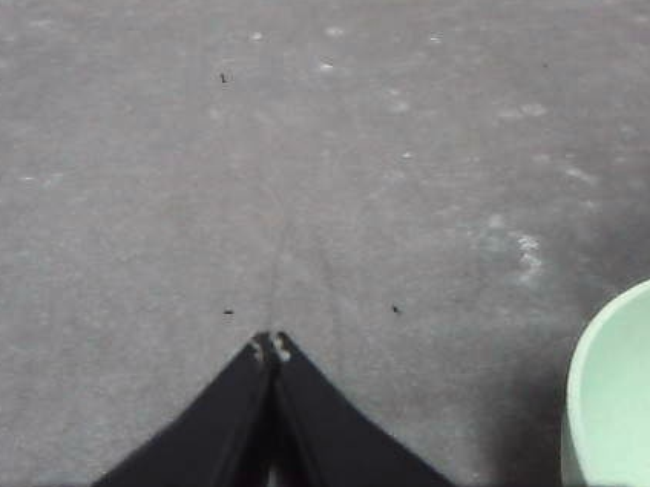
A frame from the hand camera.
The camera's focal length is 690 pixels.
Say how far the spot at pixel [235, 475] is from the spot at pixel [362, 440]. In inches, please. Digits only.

0.7

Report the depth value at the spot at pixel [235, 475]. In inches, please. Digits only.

3.5

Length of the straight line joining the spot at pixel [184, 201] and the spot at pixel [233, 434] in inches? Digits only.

11.5

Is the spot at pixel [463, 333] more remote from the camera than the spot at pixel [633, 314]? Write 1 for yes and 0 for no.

1

